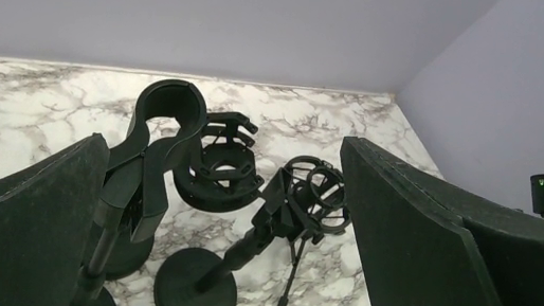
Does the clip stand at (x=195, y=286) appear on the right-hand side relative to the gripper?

No

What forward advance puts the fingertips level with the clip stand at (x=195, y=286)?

0.067 m

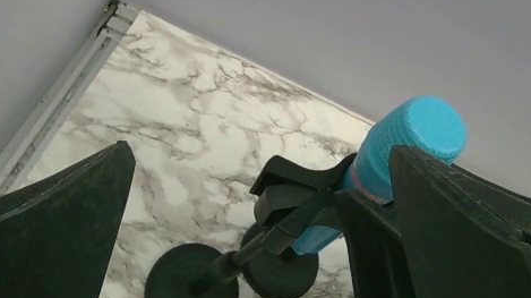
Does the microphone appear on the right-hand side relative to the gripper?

Yes

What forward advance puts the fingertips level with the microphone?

0.054 m

